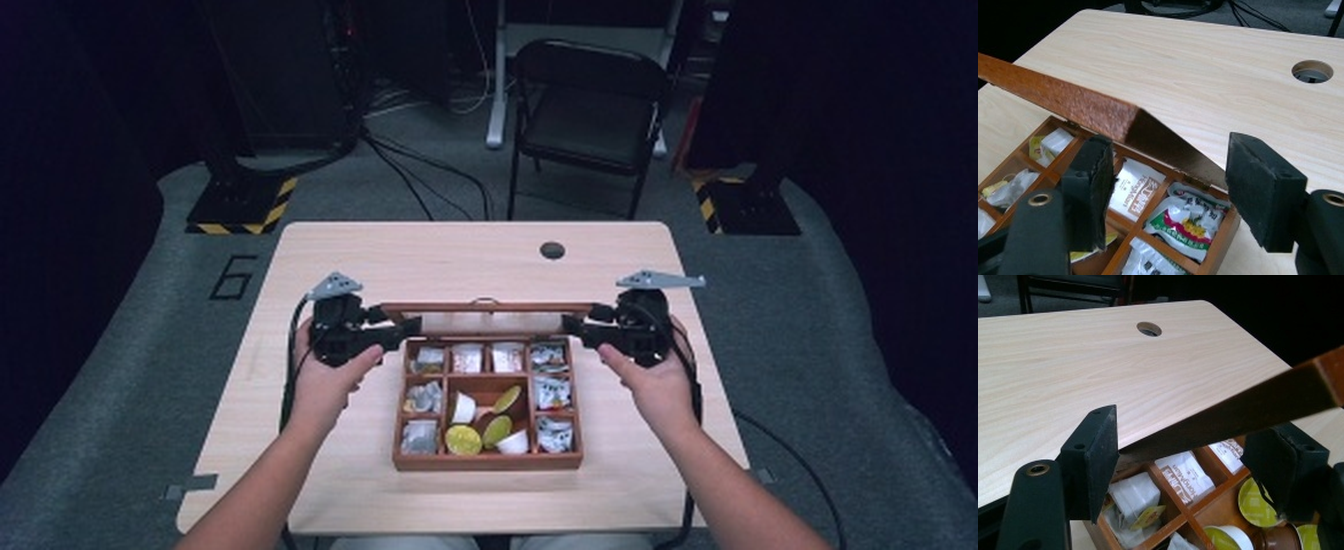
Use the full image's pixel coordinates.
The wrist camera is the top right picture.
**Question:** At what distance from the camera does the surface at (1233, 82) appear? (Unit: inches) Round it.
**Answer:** roughly 15in

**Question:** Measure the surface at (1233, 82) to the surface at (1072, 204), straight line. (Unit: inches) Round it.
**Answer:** roughly 14in

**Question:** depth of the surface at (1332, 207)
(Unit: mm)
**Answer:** roughly 65mm

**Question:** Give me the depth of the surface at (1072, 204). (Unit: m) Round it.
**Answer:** roughly 0.07m

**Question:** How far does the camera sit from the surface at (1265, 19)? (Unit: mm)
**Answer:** roughly 1481mm

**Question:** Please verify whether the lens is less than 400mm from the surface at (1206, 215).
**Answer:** yep

